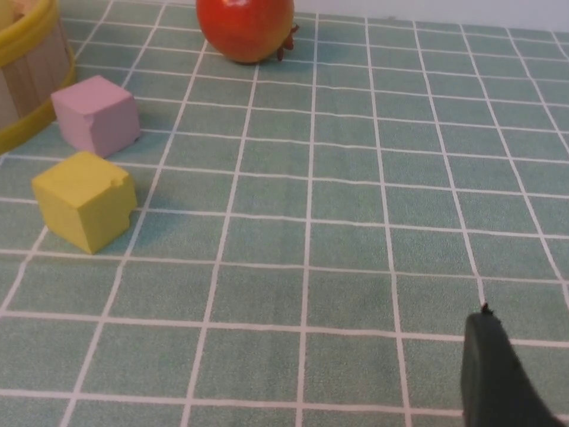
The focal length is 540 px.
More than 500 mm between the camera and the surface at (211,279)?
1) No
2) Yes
1) No
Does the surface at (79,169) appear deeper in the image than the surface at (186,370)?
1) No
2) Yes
2) Yes
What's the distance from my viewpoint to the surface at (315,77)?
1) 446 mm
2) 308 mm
1) 446 mm
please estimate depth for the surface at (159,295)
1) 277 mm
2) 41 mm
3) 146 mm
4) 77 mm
1) 277 mm
